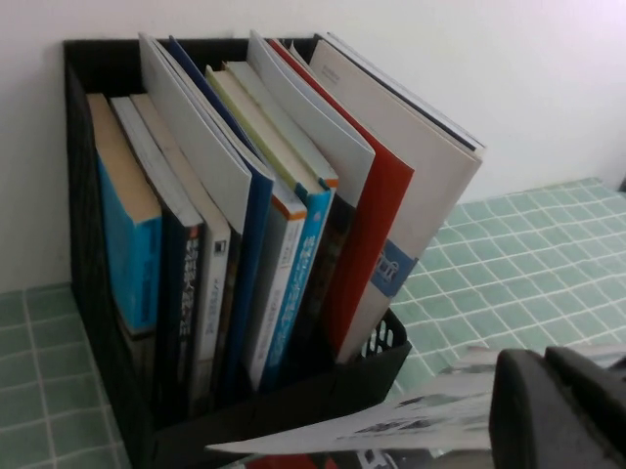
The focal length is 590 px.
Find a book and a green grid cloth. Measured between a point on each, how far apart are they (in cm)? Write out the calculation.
Book: at (131, 207), depth ≈ 39.0 cm
Green grid cloth: at (522, 269), depth ≈ 85.7 cm
Offset across the image ≈ 42.1 cm
Depth offset = 85.7 - 39.0 = 46.7 cm
Straight-line distance = √(offset across the image² + depth offset²) = √(42.1² + 46.7²) = 62.9 cm
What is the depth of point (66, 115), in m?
0.51
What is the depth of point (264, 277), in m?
0.42
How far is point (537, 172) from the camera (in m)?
0.99
